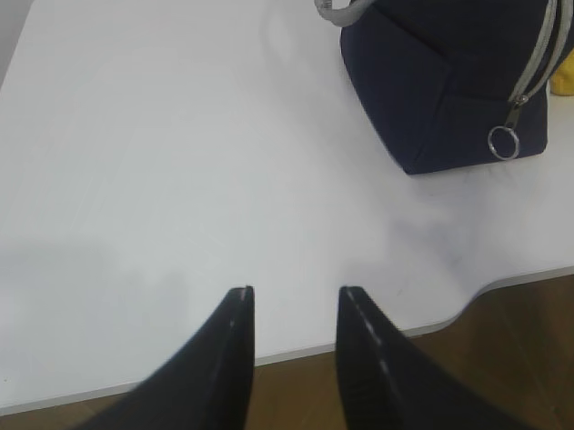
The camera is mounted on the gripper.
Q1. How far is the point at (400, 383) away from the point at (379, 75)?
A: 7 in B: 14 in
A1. B

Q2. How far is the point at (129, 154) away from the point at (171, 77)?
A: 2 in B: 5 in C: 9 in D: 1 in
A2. B

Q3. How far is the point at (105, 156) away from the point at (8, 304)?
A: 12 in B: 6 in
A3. B

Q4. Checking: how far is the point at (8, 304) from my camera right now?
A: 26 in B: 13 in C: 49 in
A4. B

